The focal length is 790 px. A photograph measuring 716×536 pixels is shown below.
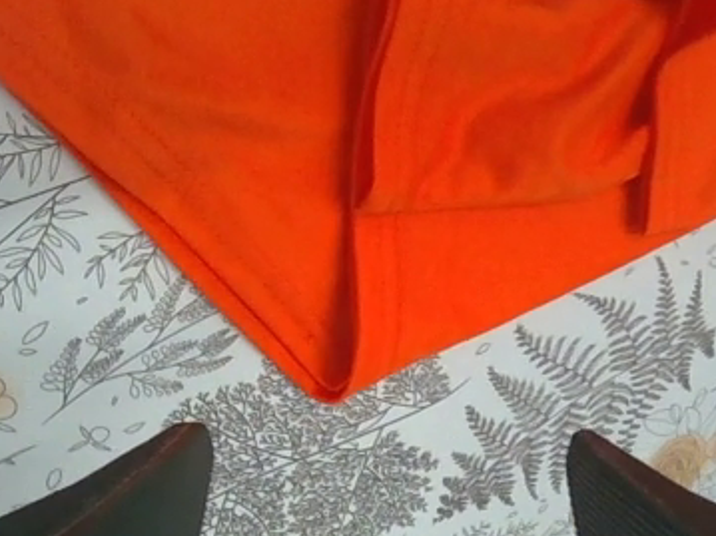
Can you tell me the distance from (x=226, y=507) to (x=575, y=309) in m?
0.16

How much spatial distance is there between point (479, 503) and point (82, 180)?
0.21m

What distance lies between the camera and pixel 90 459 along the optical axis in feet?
0.81

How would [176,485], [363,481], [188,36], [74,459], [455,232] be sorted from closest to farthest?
[176,485] < [188,36] < [74,459] < [455,232] < [363,481]

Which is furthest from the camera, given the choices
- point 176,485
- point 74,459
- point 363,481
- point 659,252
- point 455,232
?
point 659,252

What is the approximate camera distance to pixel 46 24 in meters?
0.21

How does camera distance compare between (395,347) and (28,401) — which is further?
(395,347)

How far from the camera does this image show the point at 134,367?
0.806ft

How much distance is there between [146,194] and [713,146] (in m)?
0.20

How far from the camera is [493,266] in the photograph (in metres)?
0.28

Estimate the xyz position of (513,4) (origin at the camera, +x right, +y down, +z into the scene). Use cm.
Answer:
(4.8, -8.0, 24.6)

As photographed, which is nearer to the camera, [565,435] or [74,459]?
[74,459]

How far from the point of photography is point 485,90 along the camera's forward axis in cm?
25.6

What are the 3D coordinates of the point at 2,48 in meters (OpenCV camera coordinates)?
(-0.088, -0.054, 0.202)

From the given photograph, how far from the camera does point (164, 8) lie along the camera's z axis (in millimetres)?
217

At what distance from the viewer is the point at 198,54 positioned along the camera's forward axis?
22.3cm

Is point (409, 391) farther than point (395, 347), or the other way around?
point (409, 391)

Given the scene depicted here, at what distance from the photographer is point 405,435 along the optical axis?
298 mm

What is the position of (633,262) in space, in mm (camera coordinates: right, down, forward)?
(114, -2, 320)

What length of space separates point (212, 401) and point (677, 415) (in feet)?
0.74

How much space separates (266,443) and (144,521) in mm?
162

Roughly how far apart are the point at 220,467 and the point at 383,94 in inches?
5.35

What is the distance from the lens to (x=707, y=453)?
381mm
